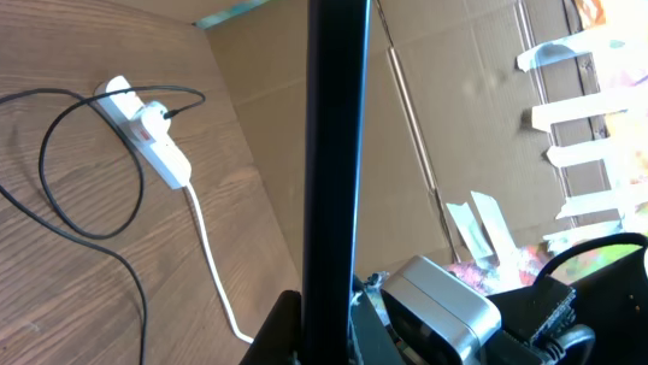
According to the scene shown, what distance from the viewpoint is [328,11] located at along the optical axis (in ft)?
0.199

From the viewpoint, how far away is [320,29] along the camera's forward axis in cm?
6.1

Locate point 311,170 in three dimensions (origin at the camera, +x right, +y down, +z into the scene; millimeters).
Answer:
(-2, -2, 67)

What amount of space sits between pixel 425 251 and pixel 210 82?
0.729 meters

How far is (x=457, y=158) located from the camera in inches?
40.60

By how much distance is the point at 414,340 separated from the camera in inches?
6.53

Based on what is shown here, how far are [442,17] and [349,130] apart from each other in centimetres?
101.0

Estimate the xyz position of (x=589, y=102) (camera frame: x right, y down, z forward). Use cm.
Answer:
(64.3, -19.3, 96.3)

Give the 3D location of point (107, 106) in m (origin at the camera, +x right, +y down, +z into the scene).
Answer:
(-0.316, -0.111, 0.553)

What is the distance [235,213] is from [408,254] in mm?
509

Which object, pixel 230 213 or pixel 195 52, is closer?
pixel 230 213

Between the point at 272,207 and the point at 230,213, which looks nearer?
the point at 230,213

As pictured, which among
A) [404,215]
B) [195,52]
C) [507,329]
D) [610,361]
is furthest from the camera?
[404,215]

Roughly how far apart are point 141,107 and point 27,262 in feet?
0.958

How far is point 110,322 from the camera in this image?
0.471 metres

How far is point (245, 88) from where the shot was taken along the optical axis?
1.045 m

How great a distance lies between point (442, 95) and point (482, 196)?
0.288 metres

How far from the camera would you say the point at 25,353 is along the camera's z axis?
366mm

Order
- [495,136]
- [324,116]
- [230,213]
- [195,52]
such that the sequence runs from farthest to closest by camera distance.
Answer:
[495,136], [195,52], [230,213], [324,116]

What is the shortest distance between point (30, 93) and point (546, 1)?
1040 millimetres

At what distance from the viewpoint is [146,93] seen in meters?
0.679

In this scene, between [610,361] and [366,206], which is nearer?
[610,361]

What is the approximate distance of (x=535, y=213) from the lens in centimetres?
104.5
